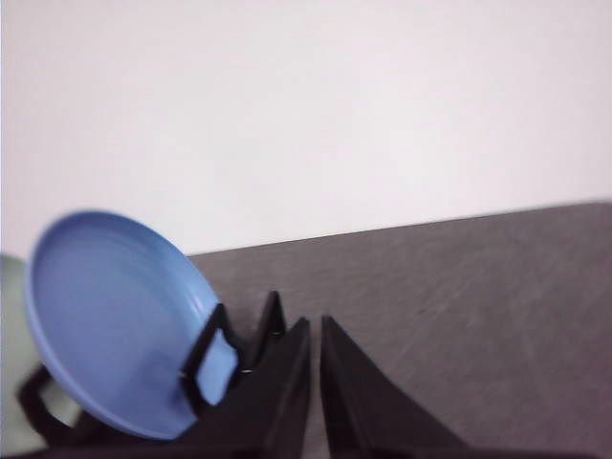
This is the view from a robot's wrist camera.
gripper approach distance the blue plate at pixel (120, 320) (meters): 0.205
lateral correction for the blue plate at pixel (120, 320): left
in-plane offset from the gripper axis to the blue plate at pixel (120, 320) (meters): left 0.161 / down 0.131
